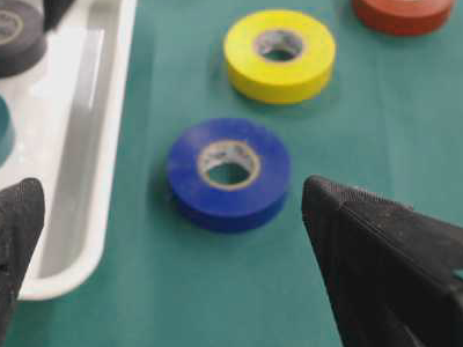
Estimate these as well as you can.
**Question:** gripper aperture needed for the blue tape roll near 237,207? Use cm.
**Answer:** 7.3 cm

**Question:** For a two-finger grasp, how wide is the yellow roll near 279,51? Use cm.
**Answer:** 7.3 cm

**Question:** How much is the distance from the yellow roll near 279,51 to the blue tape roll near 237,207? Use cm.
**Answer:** 15.1 cm

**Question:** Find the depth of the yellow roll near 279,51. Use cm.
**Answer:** 52.3 cm

